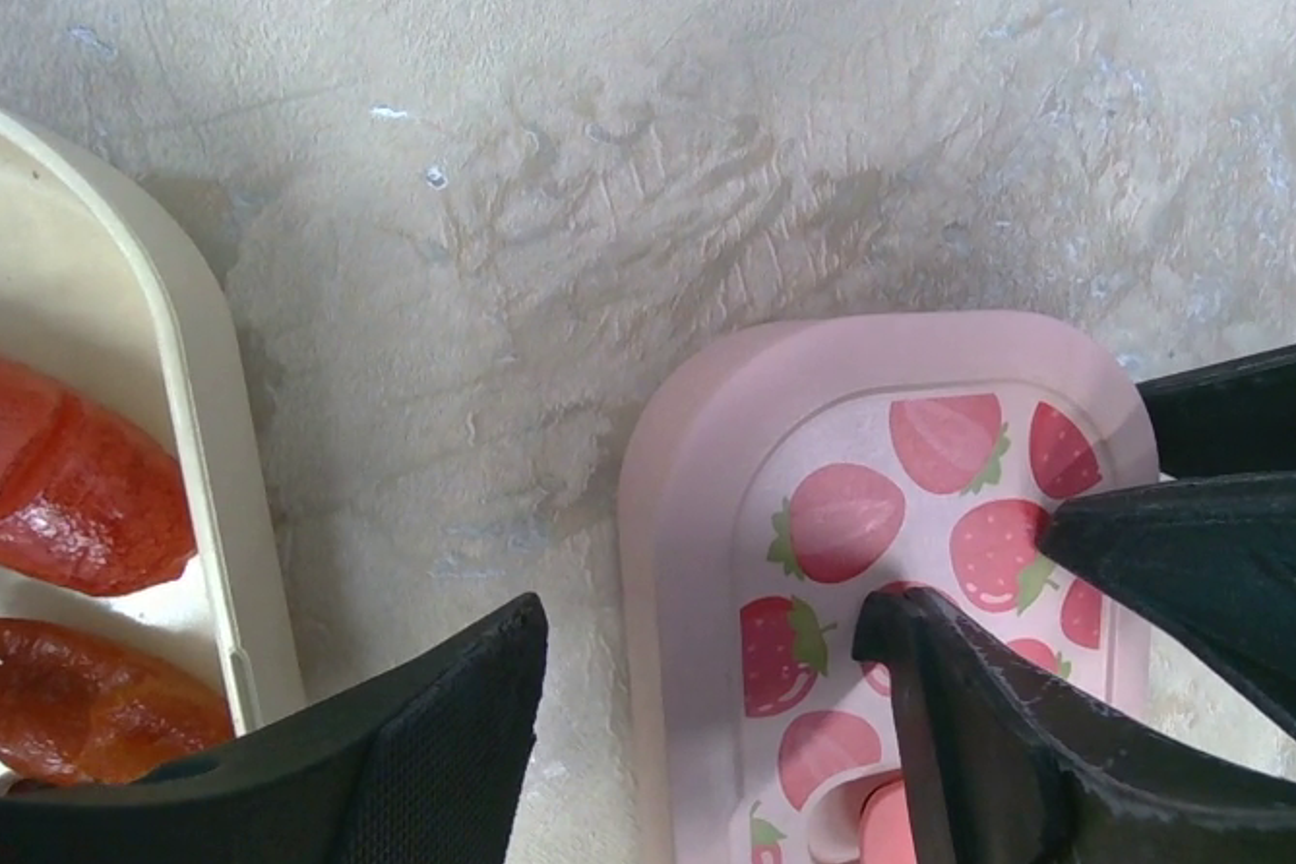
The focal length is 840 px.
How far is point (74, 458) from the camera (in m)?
0.122
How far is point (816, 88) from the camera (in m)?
0.178
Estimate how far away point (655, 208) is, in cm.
17.1
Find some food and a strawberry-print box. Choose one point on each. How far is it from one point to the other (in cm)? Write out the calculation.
Food: at (61, 485), depth ~ 12.1 cm
Strawberry-print box: at (864, 448), depth ~ 14.0 cm
Difference in the image plane ~ 12.0 cm
Depth difference = 14.0 - 12.1 = 1.9 cm
Straight-line distance = sqrt(difference in the image plane**2 + depth difference**2) = sqrt(12.0**2 + 1.9**2) = 12.1 cm
